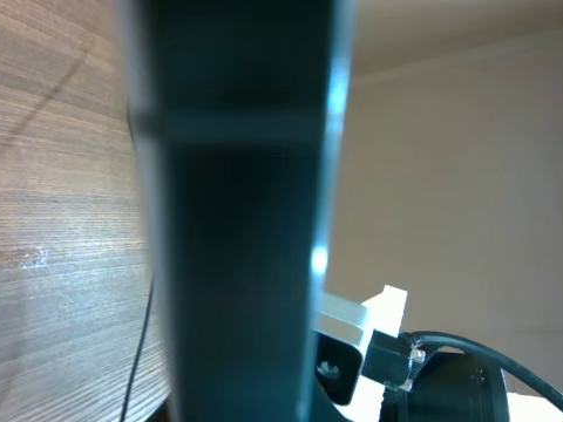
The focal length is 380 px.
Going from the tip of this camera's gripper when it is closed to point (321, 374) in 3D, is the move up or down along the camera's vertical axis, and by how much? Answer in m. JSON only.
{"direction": "down", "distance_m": 0.036}

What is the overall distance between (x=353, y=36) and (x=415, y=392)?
0.766 metres

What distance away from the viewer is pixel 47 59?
352mm

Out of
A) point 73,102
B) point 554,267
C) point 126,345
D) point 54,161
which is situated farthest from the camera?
point 554,267

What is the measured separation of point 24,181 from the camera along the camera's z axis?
1.048ft

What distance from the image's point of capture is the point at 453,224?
0.905 m

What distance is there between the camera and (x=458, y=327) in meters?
0.909

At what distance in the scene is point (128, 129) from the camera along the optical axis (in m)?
0.446

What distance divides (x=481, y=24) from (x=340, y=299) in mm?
869

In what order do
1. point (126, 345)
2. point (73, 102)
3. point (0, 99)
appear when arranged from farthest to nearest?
point (126, 345), point (73, 102), point (0, 99)

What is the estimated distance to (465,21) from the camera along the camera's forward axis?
80.3 cm

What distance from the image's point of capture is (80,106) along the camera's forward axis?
1.258ft

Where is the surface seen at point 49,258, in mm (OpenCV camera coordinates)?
(-214, 44, 335)

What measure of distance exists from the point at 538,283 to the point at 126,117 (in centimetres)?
89.0

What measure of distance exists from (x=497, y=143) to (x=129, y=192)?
2.622 ft

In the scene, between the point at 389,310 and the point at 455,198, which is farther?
the point at 455,198

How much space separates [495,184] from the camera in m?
0.877

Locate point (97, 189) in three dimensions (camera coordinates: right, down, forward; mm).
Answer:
(-197, -23, 394)

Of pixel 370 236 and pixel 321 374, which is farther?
pixel 370 236

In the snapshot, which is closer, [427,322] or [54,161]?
[54,161]

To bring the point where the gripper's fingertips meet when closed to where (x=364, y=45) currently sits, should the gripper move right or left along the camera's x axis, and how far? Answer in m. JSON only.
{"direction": "right", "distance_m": 0.189}

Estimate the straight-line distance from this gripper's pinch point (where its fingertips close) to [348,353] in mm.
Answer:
73

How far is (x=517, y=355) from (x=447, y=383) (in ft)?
2.644

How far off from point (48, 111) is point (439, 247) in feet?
2.755

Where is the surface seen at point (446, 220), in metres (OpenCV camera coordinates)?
(0.380, 0.023, 0.909)

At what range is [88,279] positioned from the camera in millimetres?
372

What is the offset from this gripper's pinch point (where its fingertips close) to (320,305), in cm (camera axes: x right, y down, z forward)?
(2.5, 0.6, 6.8)
